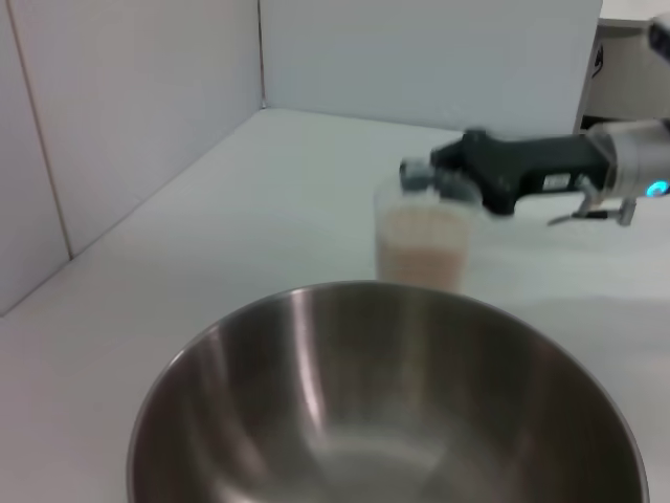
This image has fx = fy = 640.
Which is nearer to us in this shot, the spot at (567,375) or the spot at (124,323)?
=> The spot at (567,375)
Which is nearer to us in this shot, the spot at (289,129) or the spot at (121,309)?
=> The spot at (121,309)
Which is nearer to us in this shot, the spot at (484,74) or the spot at (94,69)?
=> The spot at (94,69)
Range to the spot at (383,146) (inches)?
=> 29.9 in
How far would I have to move to get from the spot at (289,129) to the spot at (383,146) in a straight line (inches)?
=> 4.9 in
